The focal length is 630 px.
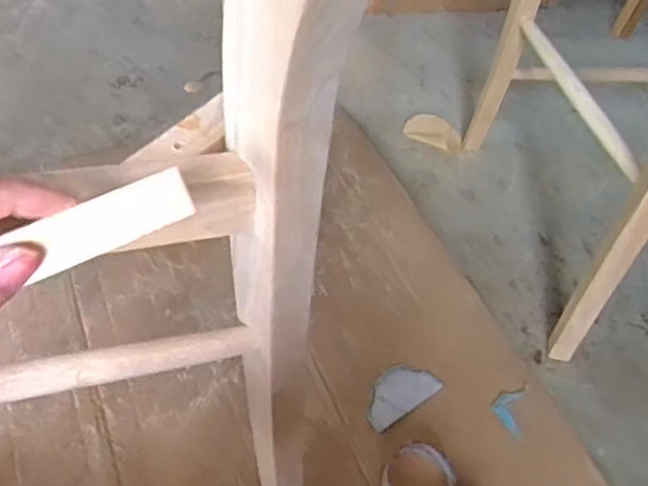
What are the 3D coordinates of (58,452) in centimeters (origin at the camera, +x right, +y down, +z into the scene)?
(-31.9, 25.2, 75.4)

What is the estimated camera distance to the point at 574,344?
85.8 centimetres

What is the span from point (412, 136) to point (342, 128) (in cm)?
13.4

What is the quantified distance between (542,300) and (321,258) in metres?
0.355

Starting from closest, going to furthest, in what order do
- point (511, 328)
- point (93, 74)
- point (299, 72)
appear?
point (299, 72), point (511, 328), point (93, 74)

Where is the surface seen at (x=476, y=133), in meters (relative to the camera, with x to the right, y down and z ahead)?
(0.271, -0.194, 1.117)

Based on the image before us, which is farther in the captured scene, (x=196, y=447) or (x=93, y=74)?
(x=93, y=74)

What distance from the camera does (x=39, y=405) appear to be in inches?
30.99

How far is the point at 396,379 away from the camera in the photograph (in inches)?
33.84

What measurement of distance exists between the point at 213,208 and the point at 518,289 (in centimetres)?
76.8

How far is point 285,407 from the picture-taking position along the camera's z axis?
503 millimetres

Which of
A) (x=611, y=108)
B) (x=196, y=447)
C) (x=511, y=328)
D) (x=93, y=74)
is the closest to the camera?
(x=196, y=447)

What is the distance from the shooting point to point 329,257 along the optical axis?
1.046m

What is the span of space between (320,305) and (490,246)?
345mm

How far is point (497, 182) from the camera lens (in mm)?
1110

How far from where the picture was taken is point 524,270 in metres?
1.009

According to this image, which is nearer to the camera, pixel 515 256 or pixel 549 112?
pixel 515 256

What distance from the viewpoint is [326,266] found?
3.394ft

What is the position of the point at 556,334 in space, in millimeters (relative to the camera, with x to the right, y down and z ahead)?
(321, 126, 865)

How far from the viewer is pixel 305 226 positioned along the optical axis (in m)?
0.334

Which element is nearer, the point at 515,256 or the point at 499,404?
the point at 499,404

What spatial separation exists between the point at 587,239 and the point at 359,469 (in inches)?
21.08

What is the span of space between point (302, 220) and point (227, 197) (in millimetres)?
41
